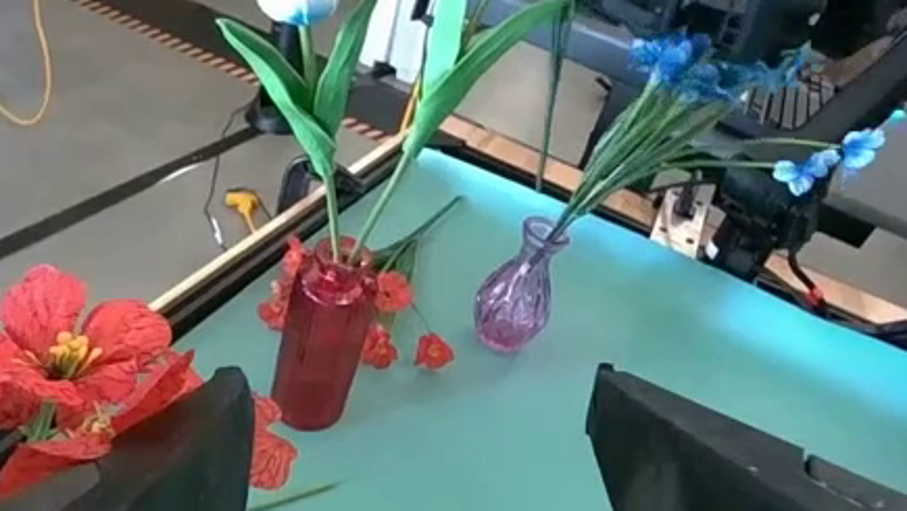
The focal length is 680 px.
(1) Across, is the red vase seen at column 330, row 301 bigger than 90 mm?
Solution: No.
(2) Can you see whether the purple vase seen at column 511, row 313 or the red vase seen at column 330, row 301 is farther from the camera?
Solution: The purple vase.
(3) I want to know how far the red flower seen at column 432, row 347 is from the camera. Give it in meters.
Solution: 0.510 m.
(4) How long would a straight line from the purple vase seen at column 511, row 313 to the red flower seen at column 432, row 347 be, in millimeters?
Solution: 73 mm.
